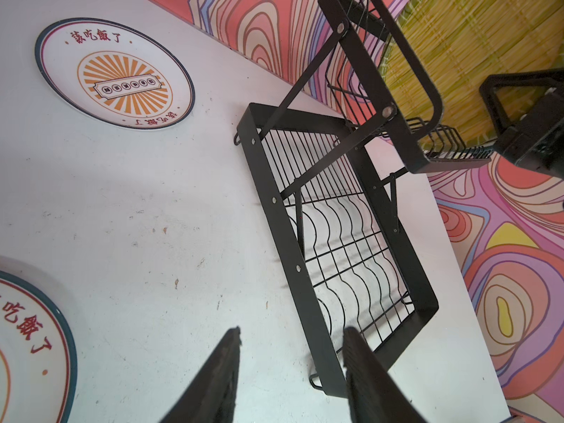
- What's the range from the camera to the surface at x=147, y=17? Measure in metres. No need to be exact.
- about 0.43 m
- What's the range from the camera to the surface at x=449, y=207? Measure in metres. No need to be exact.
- about 0.81 m
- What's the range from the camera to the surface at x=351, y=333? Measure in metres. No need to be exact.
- about 0.09 m
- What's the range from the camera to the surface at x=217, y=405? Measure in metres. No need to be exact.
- about 0.07 m
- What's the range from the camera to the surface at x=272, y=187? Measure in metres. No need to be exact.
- about 0.34 m
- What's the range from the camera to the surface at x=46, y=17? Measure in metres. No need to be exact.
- about 0.33 m
